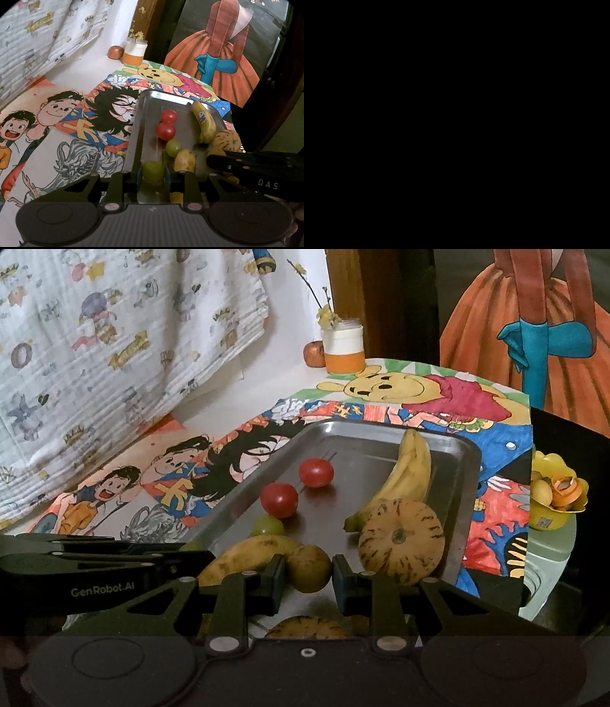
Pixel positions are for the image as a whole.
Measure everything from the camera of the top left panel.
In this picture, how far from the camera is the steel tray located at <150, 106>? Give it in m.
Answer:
0.303 m
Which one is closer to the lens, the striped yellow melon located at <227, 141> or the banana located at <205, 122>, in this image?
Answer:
the striped yellow melon
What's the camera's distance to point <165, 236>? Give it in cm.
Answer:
4.1 cm
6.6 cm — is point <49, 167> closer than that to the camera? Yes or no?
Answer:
no
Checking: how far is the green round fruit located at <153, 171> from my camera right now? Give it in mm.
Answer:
144 mm
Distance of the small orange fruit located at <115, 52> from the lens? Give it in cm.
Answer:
48.5 cm
